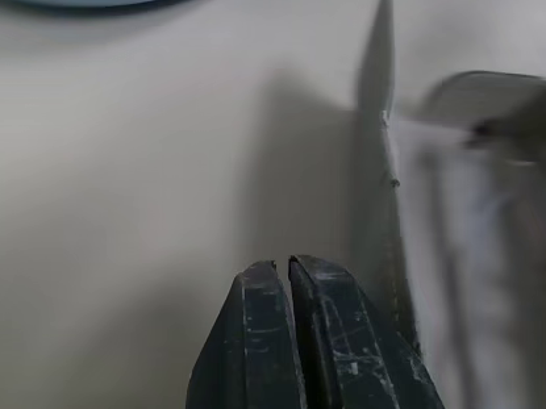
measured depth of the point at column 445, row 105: 7.4 inches
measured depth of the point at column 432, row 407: 2.5 inches
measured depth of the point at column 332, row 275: 3.3 inches
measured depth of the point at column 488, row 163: 7.1 inches
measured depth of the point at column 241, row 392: 2.4 inches
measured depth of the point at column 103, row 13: 8.3 inches
